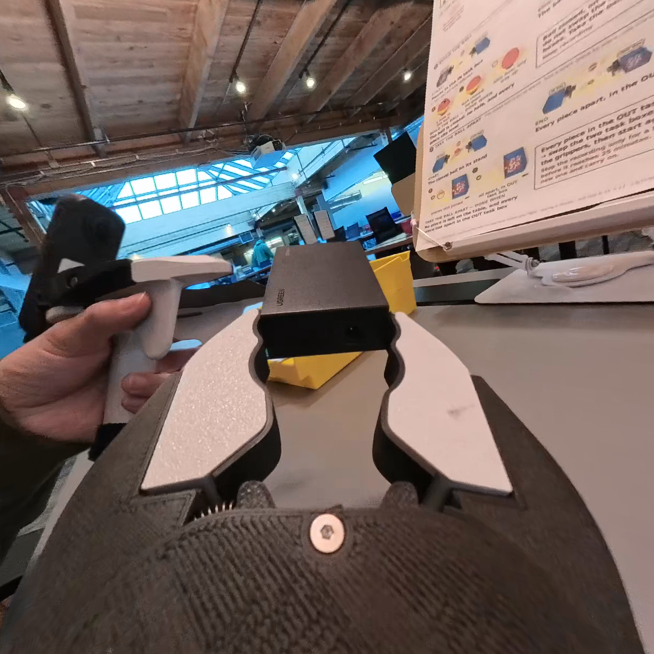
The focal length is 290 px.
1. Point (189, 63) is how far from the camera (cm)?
359.6cm.
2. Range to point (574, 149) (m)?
0.280m.
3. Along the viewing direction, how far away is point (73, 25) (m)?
2.436m.
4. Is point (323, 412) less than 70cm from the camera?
Yes.
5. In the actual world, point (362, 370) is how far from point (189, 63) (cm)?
489.3cm.
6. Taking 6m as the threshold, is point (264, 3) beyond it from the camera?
No.
